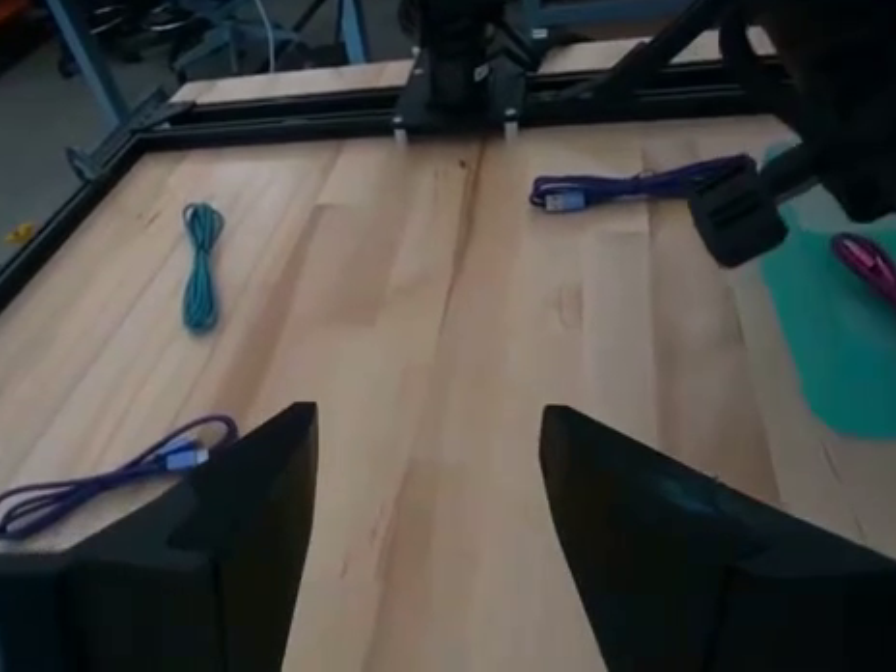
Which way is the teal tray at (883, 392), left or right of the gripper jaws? Right
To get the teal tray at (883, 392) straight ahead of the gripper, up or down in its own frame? Down
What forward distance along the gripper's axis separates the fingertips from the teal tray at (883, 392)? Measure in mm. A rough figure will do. 167 millimetres
